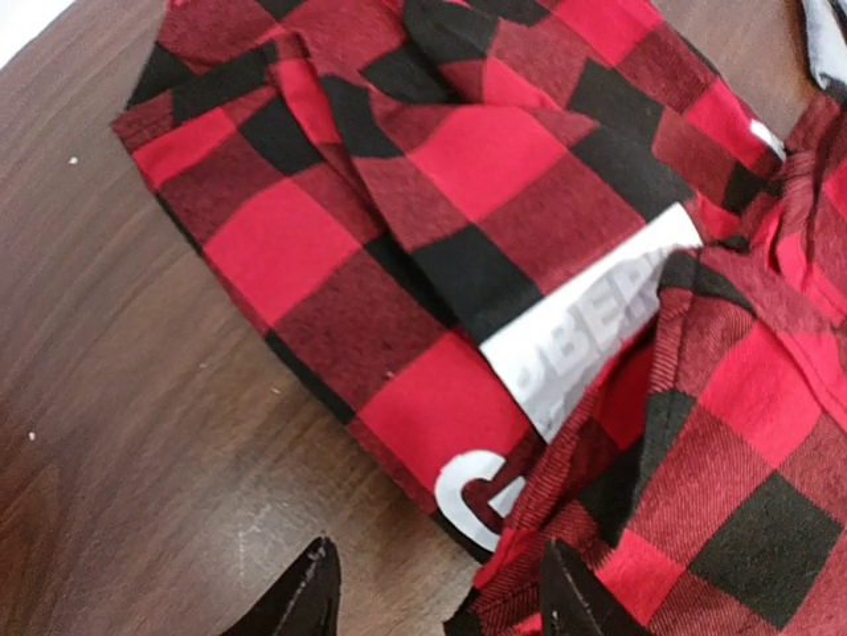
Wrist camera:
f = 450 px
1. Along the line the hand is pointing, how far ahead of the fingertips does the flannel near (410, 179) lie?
8.0 cm more.
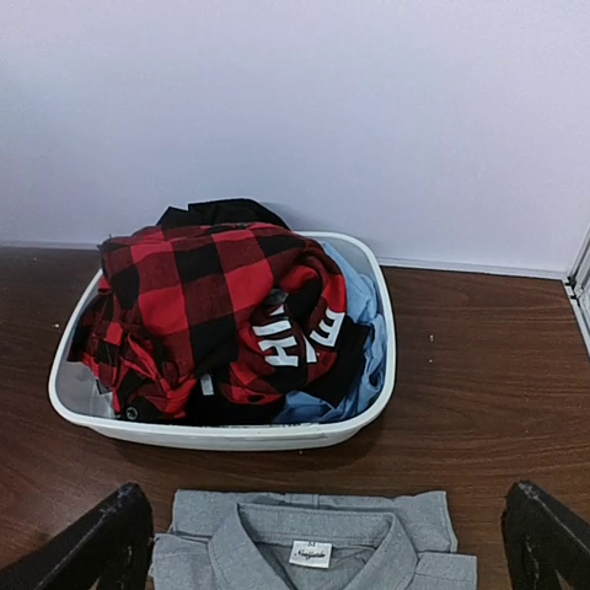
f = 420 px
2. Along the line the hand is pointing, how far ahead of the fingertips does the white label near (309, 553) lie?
12.1 cm more.
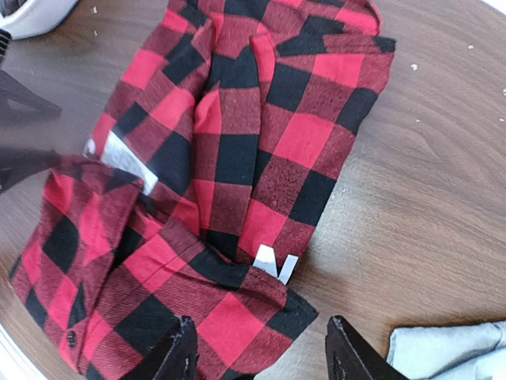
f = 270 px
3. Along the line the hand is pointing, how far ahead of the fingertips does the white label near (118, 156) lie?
13.7 cm more.
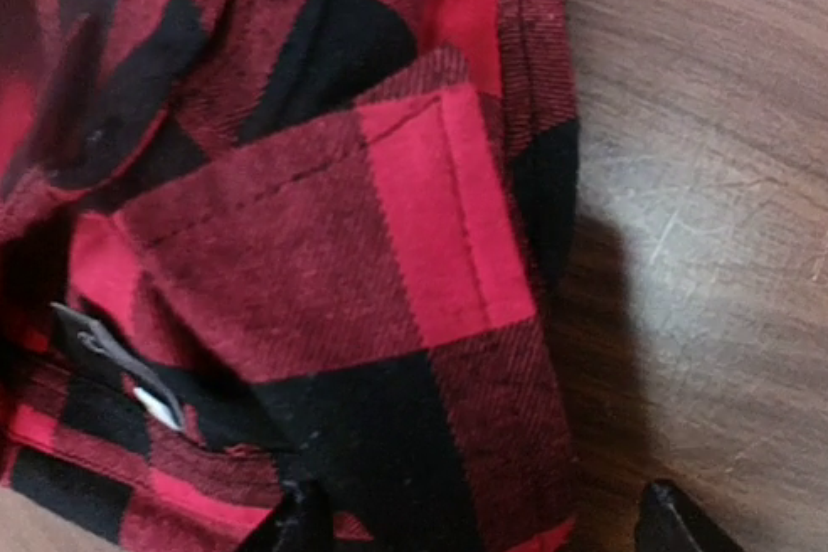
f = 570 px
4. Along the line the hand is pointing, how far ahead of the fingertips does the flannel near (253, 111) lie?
2.5 cm more.
